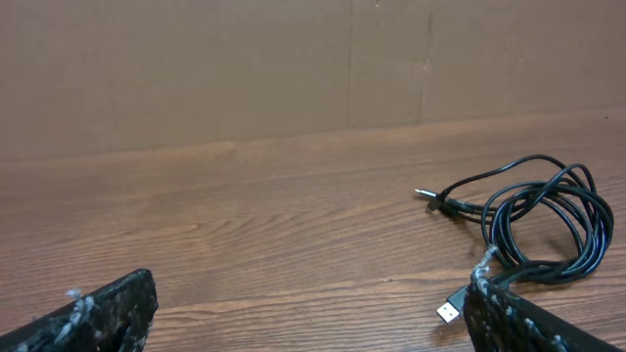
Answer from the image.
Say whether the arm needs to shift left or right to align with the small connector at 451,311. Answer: right
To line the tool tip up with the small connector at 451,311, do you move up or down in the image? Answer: down
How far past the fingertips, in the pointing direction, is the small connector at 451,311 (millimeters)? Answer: 101
